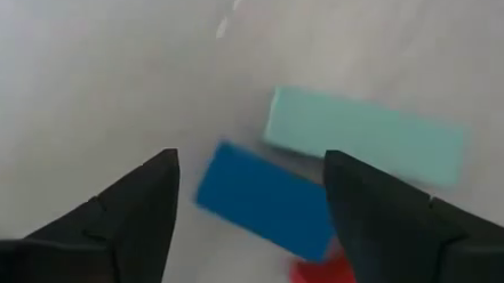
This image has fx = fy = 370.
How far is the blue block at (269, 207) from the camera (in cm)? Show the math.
Actual size ~ 3.5 cm
Edges: (256, 234), (287, 170)
Size in the image = sqrt((287 - 256)**2 + (234 - 170)**2) = 71 px
Depth = focal length * actual size / size in the image = 370 * 3.5 / 71 = 18.2 cm
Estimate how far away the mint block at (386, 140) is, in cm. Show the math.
Actual size ~ 9.7 cm
Edges: (269, 111), (462, 159)
Size in the image = sqrt((462 - 269)**2 + (159 - 111)**2) = 199 px
Depth = focal length * actual size / size in the image = 370 * 9.7 / 199 = 18.0 cm
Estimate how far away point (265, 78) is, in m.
0.191
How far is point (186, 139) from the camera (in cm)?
19.0
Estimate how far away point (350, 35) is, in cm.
19.0
